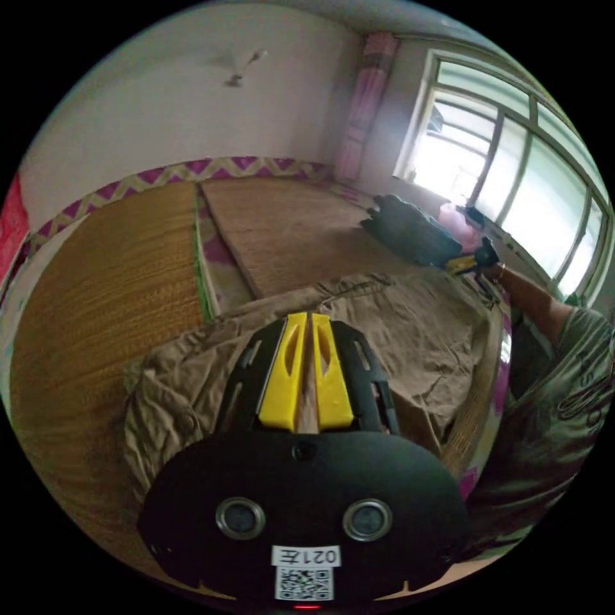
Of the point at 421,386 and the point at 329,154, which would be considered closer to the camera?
the point at 421,386

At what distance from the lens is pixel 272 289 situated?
409 mm

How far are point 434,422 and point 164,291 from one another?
616 millimetres

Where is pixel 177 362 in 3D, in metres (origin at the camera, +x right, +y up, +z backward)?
(-0.209, -0.079, -0.228)

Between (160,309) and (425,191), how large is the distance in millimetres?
2213

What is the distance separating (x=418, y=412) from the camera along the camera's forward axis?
0.240 metres

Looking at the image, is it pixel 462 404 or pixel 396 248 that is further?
pixel 396 248

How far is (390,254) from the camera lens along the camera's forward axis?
0.678 m

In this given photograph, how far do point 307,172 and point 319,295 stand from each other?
7.371 ft

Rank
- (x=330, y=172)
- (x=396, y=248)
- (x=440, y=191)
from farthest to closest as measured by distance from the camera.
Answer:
1. (x=330, y=172)
2. (x=440, y=191)
3. (x=396, y=248)

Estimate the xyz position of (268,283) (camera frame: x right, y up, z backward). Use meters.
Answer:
(-0.105, 0.068, -0.421)

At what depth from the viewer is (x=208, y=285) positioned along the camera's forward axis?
38.9cm

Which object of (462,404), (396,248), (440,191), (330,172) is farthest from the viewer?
(330,172)

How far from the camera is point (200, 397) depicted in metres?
0.199

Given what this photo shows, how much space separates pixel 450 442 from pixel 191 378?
1.520 feet

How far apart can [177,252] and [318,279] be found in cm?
44.0

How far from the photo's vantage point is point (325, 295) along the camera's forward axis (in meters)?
0.403

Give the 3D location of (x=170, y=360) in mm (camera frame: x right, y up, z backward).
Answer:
(-222, -76, -226)

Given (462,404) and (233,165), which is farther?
(233,165)

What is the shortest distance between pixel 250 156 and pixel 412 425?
2.293m

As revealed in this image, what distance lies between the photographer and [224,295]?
0.382 meters

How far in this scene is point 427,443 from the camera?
0.204 metres

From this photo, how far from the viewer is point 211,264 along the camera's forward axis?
1.479 ft
